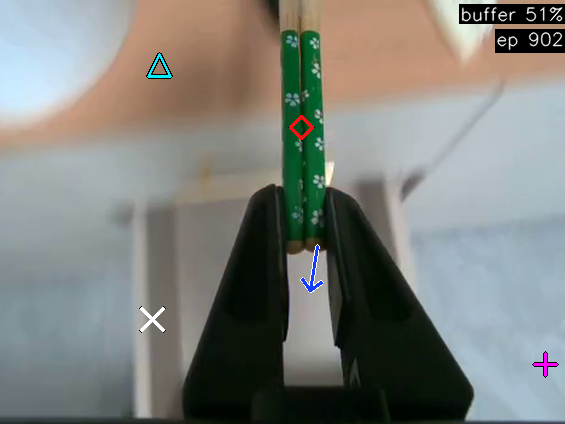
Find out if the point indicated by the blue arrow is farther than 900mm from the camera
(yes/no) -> No
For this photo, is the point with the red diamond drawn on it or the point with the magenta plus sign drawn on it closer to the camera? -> The point with the red diamond drawn on it is nearer the lens.
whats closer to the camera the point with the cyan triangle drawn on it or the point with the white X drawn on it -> The point with the cyan triangle drawn on it is closer to the camera.
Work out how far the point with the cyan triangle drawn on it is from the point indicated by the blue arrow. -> 444mm
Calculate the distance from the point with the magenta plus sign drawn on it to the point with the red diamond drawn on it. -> Roughly 1000mm in a straight line.
